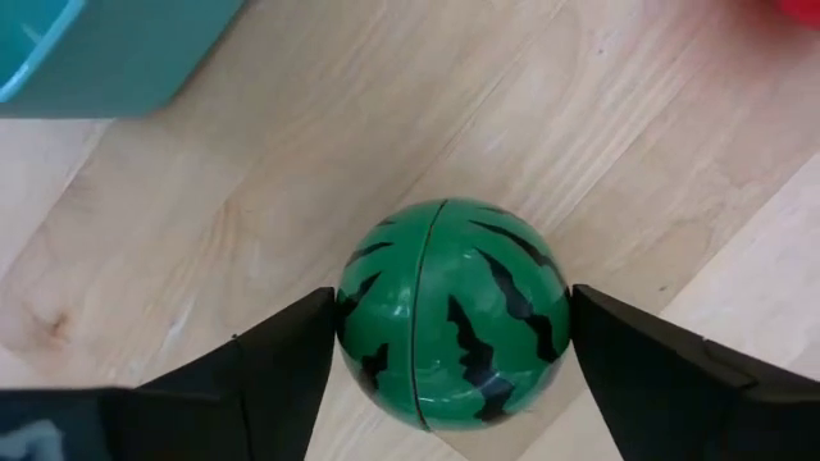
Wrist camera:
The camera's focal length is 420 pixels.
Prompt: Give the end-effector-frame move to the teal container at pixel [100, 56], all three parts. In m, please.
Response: left by 0.080, up by 0.060 and forward by 0.004

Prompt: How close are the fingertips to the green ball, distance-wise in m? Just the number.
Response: 0.021

